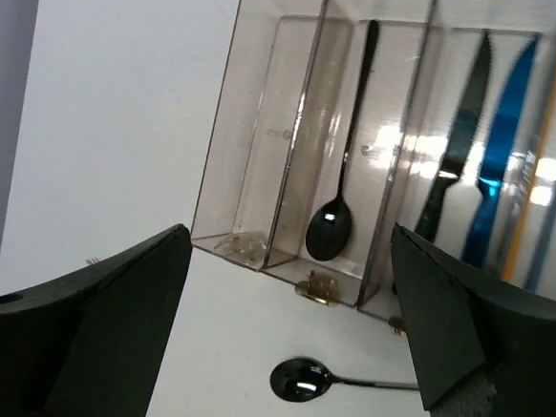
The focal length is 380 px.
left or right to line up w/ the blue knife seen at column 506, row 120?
right
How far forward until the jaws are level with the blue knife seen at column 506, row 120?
Still 140 millimeters.
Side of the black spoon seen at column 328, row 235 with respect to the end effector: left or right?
My answer: right.
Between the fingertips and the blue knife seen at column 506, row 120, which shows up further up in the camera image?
In the camera image, the blue knife seen at column 506, row 120 appears further up.
